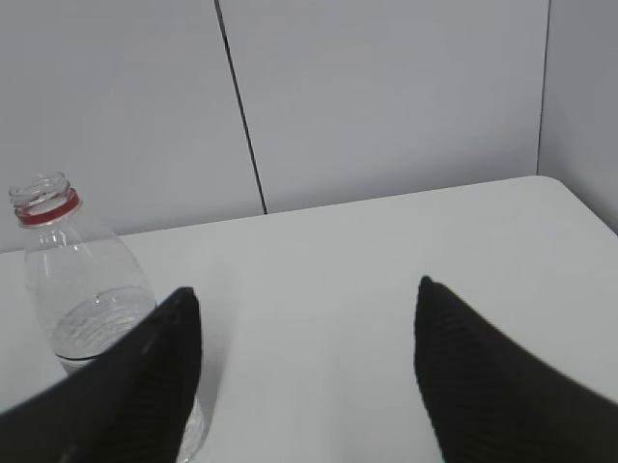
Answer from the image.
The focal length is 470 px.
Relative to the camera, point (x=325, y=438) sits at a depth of 0.346 m.
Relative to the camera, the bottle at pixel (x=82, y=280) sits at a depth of 0.264 m.
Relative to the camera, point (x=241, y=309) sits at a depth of 0.484 m.
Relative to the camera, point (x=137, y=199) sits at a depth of 0.641 m.
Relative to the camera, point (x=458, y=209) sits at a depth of 0.579 m.
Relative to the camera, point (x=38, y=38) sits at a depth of 0.526 m.
